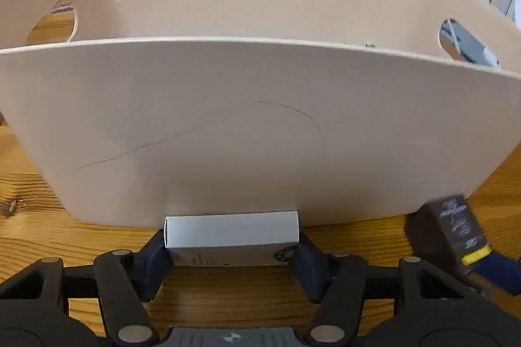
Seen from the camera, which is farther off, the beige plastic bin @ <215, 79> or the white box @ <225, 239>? white box
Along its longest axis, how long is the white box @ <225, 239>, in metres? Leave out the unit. 0.056
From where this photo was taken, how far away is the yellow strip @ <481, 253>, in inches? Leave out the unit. 5.3
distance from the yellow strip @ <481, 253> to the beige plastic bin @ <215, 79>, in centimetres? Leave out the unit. 16.6
